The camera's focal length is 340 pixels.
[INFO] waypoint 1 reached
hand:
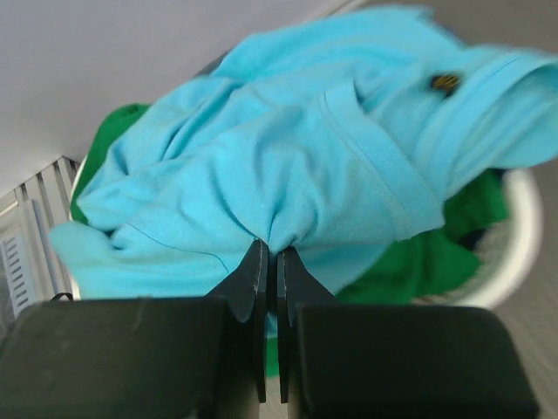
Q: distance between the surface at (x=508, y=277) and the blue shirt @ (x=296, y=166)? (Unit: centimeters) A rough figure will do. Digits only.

15

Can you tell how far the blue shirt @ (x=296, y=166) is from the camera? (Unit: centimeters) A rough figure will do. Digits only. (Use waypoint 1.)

16

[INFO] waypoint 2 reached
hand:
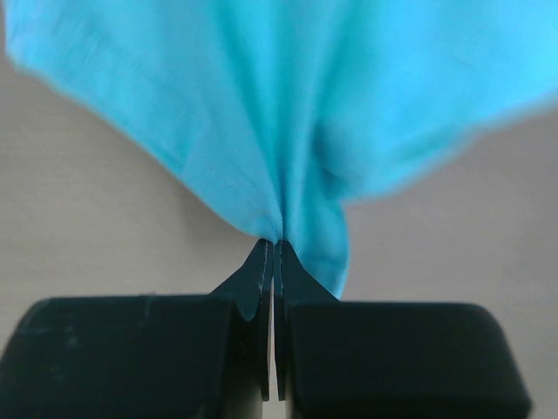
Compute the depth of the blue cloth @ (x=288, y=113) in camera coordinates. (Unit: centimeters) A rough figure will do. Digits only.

13

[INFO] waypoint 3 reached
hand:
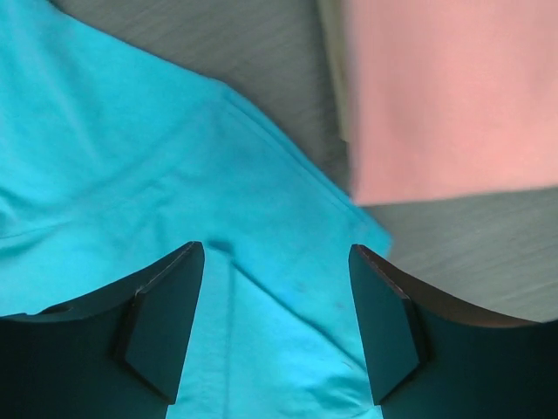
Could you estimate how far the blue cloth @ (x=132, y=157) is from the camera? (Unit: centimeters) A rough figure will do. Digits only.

24

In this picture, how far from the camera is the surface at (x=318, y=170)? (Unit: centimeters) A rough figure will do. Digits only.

22

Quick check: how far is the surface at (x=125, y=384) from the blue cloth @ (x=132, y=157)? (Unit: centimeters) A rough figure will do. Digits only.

19

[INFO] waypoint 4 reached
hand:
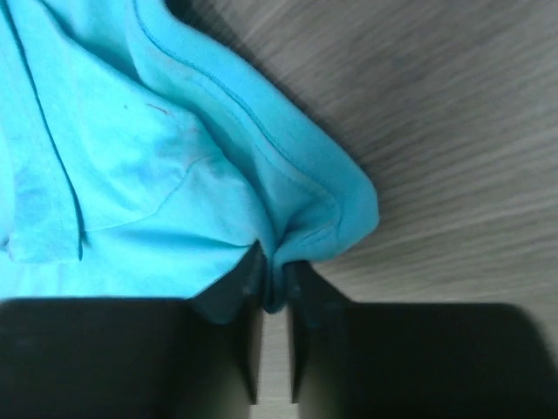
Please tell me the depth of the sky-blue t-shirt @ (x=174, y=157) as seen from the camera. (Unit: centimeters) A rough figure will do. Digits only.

15

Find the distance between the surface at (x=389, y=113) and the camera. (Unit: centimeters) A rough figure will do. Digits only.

11

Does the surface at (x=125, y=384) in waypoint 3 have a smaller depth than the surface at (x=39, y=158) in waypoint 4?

Yes

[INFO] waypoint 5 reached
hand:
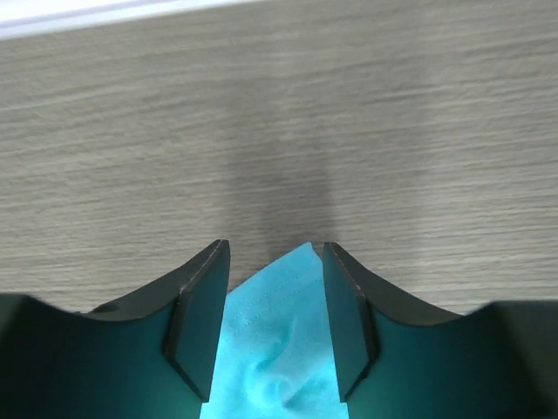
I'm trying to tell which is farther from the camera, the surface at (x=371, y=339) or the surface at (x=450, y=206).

surface at (x=450, y=206)

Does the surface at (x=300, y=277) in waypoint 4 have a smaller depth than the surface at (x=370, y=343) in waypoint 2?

No

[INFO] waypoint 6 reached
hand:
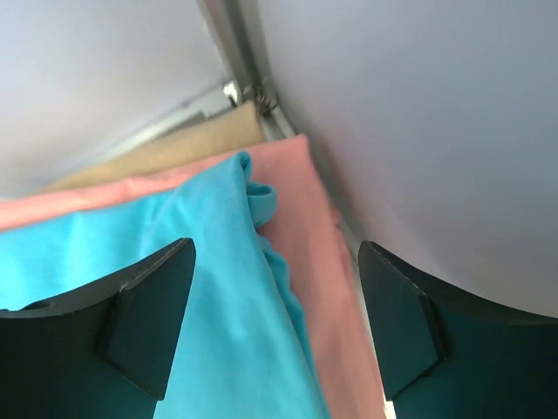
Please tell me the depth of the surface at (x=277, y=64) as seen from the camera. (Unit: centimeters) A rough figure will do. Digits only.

21

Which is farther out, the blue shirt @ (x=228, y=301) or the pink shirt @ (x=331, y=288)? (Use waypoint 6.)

pink shirt

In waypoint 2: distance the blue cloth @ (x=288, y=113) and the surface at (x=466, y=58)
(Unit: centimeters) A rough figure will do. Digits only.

7

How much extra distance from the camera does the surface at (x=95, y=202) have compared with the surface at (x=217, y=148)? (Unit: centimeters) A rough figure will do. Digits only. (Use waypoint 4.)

5

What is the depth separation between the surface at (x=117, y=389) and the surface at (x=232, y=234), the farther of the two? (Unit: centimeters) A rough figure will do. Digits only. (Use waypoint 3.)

16

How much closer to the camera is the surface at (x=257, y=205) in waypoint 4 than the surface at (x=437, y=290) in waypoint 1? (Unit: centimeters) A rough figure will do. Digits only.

8

